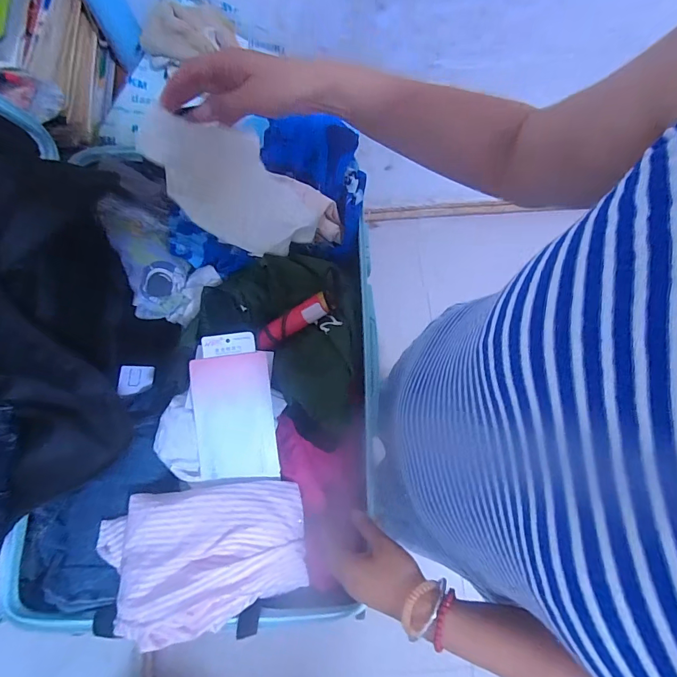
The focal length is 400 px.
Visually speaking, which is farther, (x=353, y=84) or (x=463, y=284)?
(x=463, y=284)

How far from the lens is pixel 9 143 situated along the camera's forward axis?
52.6 centimetres

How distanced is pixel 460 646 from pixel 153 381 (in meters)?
0.542

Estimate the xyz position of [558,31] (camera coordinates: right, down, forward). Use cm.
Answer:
(46.8, -65.5, 85.4)

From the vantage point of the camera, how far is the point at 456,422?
1.706 feet

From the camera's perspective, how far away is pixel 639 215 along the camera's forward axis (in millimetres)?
180

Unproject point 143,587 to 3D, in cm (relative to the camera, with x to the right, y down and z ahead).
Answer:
(-21.6, 27.7, 44.5)

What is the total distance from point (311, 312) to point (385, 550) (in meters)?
0.290

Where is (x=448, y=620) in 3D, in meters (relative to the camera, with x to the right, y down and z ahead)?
(0.098, 0.252, 0.359)

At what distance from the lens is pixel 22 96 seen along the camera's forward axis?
22.89 inches

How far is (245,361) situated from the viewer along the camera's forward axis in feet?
1.706

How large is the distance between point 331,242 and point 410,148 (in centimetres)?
21.1

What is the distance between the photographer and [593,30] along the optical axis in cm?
85.9

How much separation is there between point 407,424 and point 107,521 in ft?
1.294

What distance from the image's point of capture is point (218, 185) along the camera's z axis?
0.481m

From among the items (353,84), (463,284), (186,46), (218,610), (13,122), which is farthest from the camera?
(463,284)

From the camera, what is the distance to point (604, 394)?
0.178 metres

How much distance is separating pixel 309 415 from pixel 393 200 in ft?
3.617

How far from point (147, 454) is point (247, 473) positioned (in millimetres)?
149

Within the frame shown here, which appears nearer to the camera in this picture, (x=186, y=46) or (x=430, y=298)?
(x=186, y=46)

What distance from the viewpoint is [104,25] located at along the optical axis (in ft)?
2.388

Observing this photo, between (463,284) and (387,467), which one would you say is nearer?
(387,467)

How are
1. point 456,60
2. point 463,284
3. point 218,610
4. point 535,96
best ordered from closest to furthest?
point 218,610 < point 456,60 < point 535,96 < point 463,284
